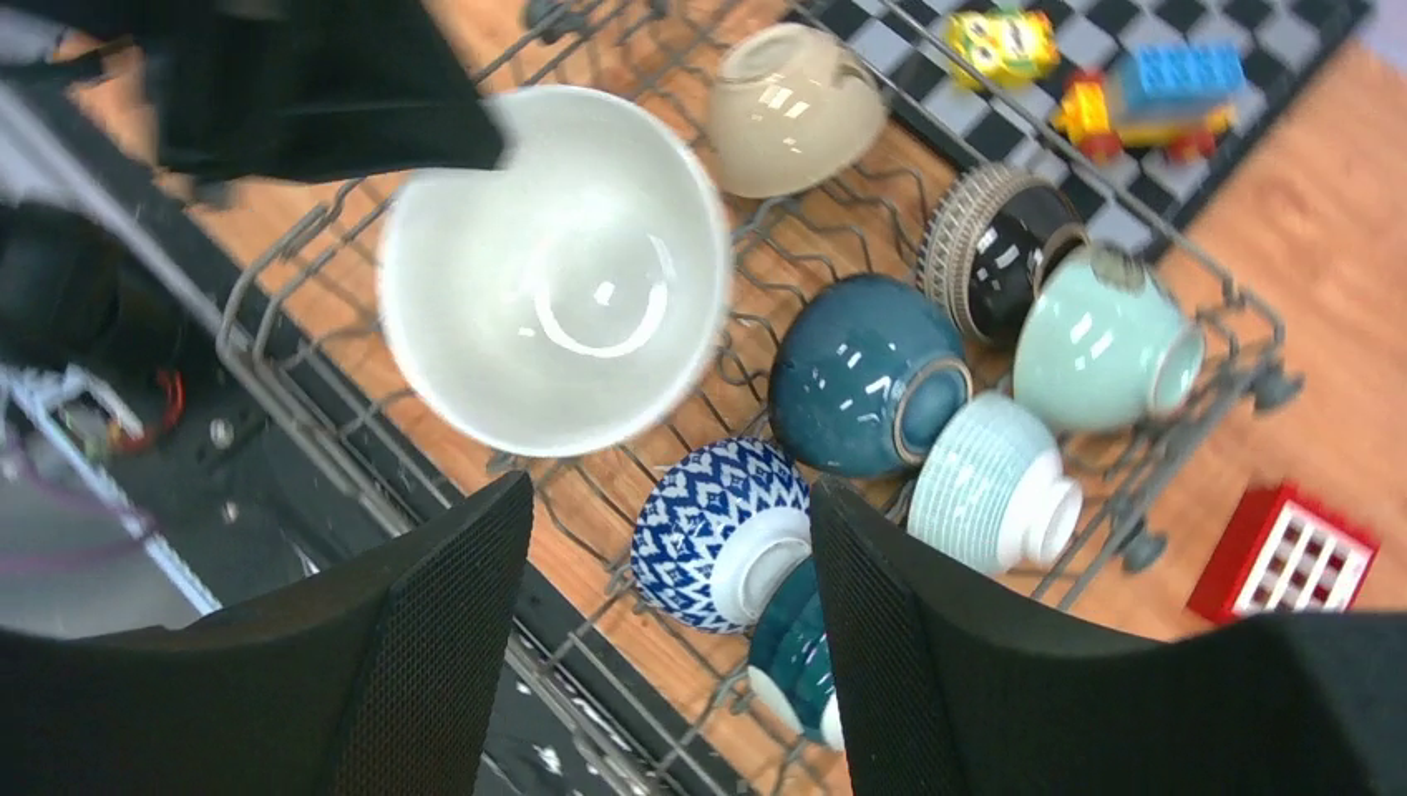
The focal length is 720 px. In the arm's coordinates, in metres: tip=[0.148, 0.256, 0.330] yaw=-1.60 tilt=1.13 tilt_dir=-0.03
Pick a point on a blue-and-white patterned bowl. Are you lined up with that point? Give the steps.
Blue-and-white patterned bowl: pixel (720, 543)
Spot straight below the gripper: (686, 545)
Offset right in the picture ≈ 0.017 m
Offset up in the picture ≈ 0.001 m
Picture right, in the arm's axes = (cos(yaw), sin(yaw)) = (cos(-1.60), sin(-1.60)) = (-0.029, -1.000)
Picture up, in the arm's axes = (-sin(yaw), cos(yaw)) = (1.000, -0.029)
Move = offset right × picture right + offset up × picture up = 0.017 × (-0.029, -1.000) + 0.001 × (1.000, -0.029) = (0.001, -0.017) m
New position = tip + move = (0.148, 0.256) + (0.001, -0.017) = (0.149, 0.239) m
Length of the move = √(0.001² + (-0.017)²) = 0.017 m
Lined up (within 0.02 m)? 0.017 < 0.02, so yes
